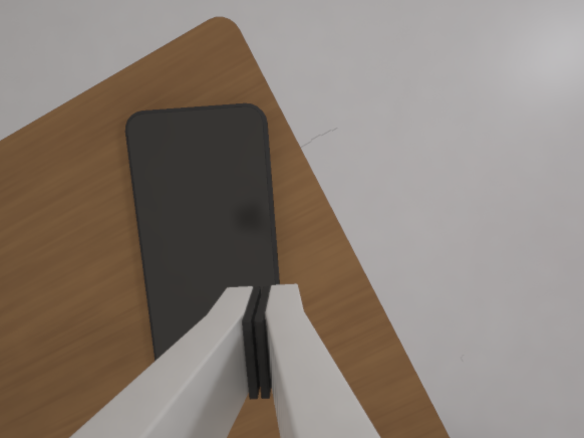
| measured depth of the spot at (503,35) | 207 millimeters |
| camera range to the spot at (331,337) | 233 millimeters |
| the spot at (156,412) camera range | 76 millimeters |
| camera depth of the phone at pixel (201,210) | 216 millimeters |
| the phone at pixel (201,210) to the spot at (156,412) dist | 147 millimeters |
